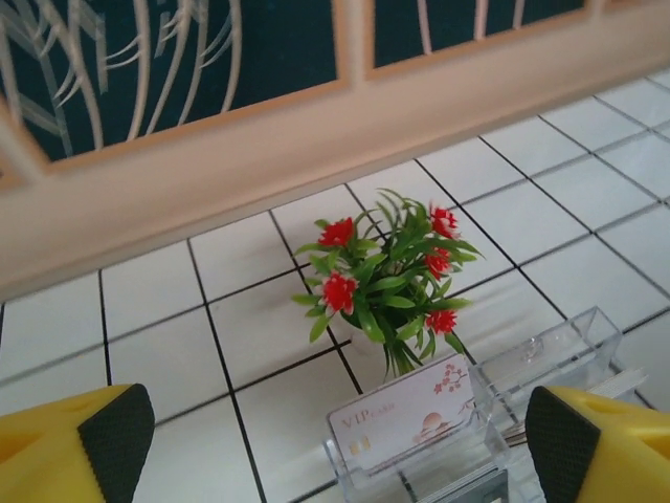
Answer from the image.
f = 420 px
(1) Is the VIP card at 403,423 at less than 4 inches from the camera? Return a boolean.
Solution: false
(2) Where along the depth axis is the spot at 251,82, counting from the camera?
Solution: 16.6 inches
(3) Depth reading at the spot at 428,305?
Solution: 11.5 inches
